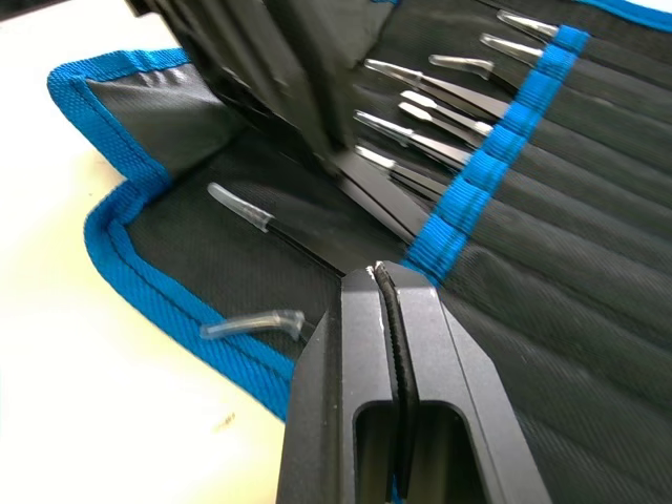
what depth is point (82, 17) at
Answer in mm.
approximately 199 millimetres
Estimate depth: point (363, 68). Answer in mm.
approximately 180 millimetres
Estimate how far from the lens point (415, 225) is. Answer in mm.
approximately 129 millimetres
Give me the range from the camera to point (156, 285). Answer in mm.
approximately 116 millimetres
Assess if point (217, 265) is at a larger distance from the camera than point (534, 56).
no
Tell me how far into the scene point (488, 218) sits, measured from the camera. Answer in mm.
approximately 132 millimetres
